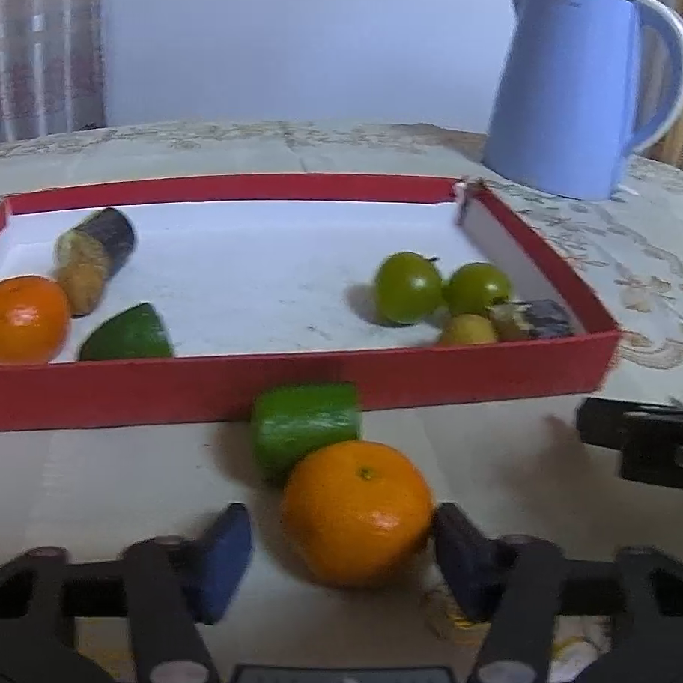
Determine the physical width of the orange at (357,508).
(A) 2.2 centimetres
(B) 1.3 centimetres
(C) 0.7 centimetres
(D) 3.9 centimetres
(D) 3.9 centimetres
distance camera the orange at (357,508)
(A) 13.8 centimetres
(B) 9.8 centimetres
(A) 13.8 centimetres
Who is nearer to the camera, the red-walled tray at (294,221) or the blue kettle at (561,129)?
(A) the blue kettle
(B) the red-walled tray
(B) the red-walled tray
